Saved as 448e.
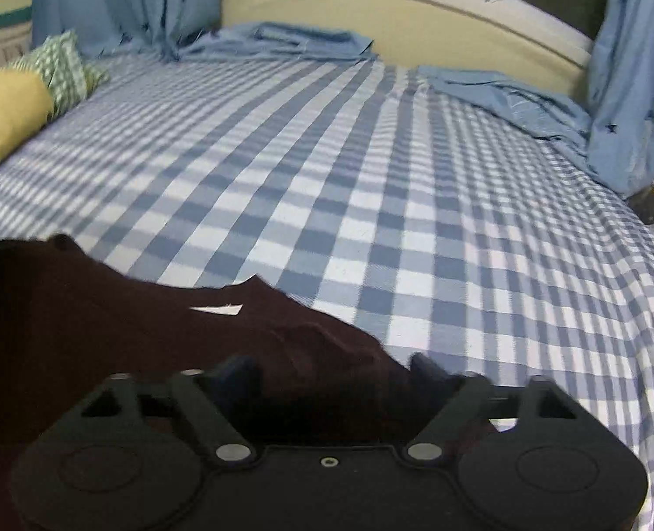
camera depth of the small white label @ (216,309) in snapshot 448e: 22.5 cm
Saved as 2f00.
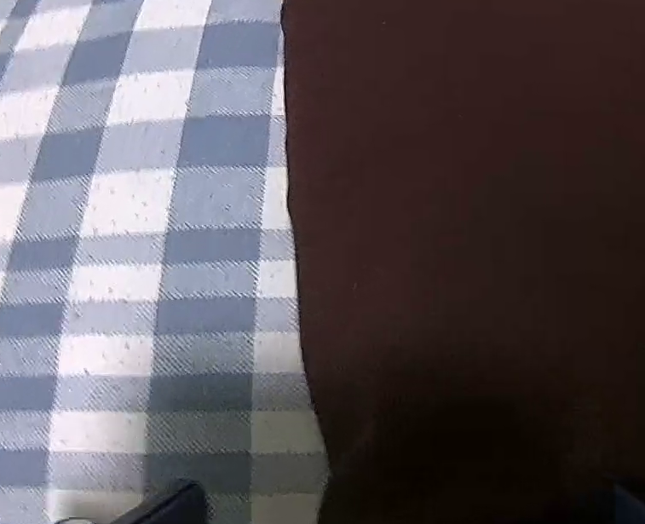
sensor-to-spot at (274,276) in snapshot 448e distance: 25.4 cm
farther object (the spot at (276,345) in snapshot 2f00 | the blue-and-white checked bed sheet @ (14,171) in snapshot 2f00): the blue-and-white checked bed sheet @ (14,171) in snapshot 2f00
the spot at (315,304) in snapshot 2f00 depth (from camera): 18.4 cm
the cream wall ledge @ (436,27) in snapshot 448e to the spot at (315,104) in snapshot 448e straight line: 55.1 cm
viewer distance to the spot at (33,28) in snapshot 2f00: 26.5 cm
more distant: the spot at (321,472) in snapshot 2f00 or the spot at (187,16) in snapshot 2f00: the spot at (187,16) in snapshot 2f00
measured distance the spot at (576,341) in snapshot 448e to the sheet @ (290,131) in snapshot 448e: 42.9 cm
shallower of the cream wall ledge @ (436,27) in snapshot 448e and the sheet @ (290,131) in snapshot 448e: the sheet
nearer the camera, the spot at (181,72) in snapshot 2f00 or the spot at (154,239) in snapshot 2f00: the spot at (154,239) in snapshot 2f00
